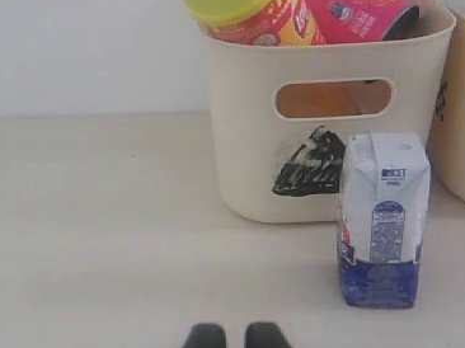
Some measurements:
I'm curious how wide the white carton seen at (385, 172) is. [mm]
Close to 49 millimeters.
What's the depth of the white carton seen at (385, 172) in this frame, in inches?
I'd estimate 13.6 inches.
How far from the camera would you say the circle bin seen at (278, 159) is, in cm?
It's 44.7 centimeters away.
